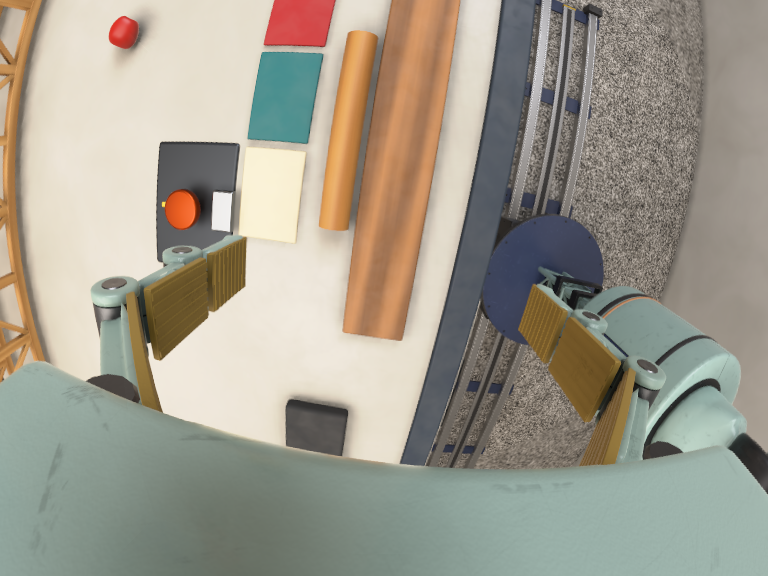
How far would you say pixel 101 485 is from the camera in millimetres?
19

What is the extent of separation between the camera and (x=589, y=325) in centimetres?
14.7

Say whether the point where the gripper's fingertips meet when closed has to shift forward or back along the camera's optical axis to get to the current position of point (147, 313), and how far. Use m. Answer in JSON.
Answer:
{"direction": "back", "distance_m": 0.092}

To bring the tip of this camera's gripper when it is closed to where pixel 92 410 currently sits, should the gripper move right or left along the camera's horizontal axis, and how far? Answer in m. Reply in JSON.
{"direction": "left", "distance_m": 0.035}

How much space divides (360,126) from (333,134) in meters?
0.035

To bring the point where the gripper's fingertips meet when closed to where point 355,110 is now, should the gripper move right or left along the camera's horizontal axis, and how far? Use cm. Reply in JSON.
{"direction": "left", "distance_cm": 3.7}

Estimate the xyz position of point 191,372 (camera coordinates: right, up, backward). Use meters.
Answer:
(-0.363, -0.159, -0.555)

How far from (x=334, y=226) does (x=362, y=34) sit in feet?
0.818

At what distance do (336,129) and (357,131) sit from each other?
26mm

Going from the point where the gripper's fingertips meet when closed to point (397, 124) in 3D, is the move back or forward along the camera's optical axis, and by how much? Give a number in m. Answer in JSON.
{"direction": "forward", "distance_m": 0.192}

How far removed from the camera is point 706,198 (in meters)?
1.069

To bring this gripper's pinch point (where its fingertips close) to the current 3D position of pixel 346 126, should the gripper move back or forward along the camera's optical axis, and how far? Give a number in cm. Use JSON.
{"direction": "forward", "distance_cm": 17.4}

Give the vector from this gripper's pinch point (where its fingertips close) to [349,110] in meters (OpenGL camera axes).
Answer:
(-0.044, 0.211, -0.167)

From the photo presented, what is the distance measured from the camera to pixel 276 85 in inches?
15.15

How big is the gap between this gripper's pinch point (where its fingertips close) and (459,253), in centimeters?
28.1

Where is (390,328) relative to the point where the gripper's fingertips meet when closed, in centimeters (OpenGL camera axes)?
(0.7, -6.1, -29.0)

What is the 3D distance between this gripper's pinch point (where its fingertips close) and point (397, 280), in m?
0.265

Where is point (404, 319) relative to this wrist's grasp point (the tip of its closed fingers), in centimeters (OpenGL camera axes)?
(2.7, -4.7, -28.4)

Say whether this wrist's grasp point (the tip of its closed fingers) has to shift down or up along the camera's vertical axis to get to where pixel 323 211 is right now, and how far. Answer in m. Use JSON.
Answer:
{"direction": "up", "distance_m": 0.095}

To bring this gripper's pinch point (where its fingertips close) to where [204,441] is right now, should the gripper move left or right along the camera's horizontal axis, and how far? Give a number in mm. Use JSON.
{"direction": "left", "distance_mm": 20}
